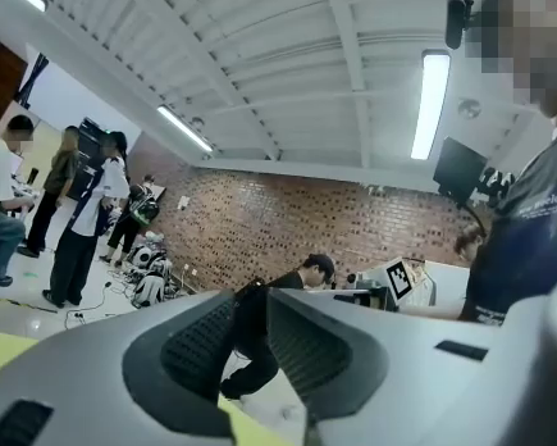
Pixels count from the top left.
Let me know the depth of the spot at pixel [172, 45]. Measure in metres. Just the number.
1.49

please estimate depth for the spot at pixel [181, 57]
Measure in metres. Just the number.
1.66

How much distance separates the camera from the spot at pixel [324, 195]? Measure in metres. Just the number.
2.81

What distance separates the spot at pixel [275, 236] from the camera? Measure in metres. Just the number.
2.92

How much distance lies between the spot at pixel [181, 57] and the spot at pixel [172, 45], point to point? Measure in metres. Just the number.
0.19

From the camera, how far is the spot at pixel [256, 219]? Measure in metres. Just the number.
3.13

